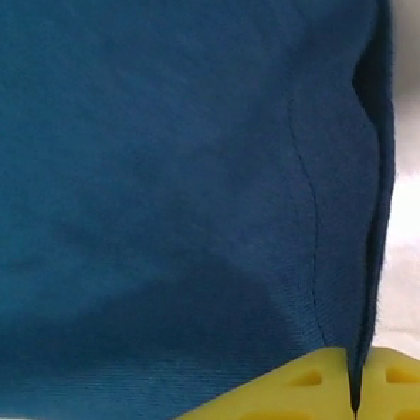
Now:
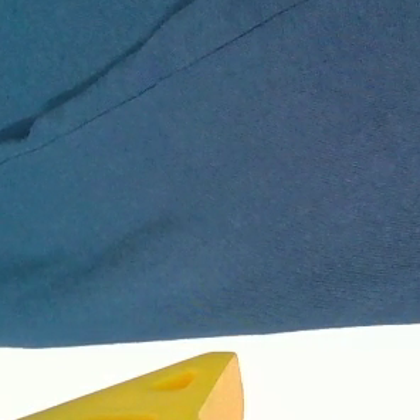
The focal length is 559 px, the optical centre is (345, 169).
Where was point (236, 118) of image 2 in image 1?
out of view
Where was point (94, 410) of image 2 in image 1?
on the gripper
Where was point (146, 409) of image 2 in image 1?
on the gripper
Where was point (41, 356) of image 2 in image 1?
out of view
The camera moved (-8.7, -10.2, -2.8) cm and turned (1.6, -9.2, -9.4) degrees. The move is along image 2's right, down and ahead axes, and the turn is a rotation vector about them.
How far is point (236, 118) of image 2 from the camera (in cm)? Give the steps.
Match in image 1: out of view, so can't triangulate
Depth by eye ≈ 18.7 cm
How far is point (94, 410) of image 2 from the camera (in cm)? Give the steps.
Match in image 1: it moves with the camera, so can't triangulate
Depth by eye ≈ 7.1 cm
